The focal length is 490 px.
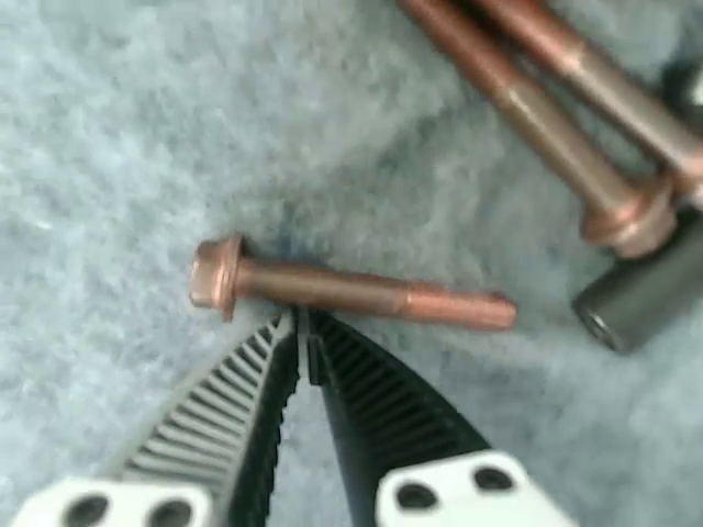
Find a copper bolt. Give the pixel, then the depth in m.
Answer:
(352,291), 0.131 m

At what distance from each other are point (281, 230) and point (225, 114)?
3.3 cm

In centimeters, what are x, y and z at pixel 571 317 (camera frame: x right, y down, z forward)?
(6.4, 1.5, 14.6)

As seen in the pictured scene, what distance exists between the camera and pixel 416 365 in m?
0.148

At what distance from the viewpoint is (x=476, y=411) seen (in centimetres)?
15.3

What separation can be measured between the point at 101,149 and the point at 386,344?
94 millimetres

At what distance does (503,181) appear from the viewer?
0.448 ft

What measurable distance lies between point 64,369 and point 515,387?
13.2 cm

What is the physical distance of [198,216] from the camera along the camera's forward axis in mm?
133

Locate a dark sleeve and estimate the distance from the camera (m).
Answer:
(643, 291), 0.132 m

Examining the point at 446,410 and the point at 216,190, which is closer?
the point at 446,410

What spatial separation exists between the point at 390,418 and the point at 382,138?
73mm

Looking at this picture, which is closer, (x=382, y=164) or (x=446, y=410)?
(x=446, y=410)

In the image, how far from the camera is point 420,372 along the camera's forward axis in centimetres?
14.9

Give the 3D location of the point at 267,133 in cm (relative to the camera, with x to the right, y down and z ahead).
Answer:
(-2.2, -3.5, 12.9)

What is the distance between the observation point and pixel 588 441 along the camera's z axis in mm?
158

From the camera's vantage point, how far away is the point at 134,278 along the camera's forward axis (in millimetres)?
136

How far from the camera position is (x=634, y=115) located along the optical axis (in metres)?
0.123
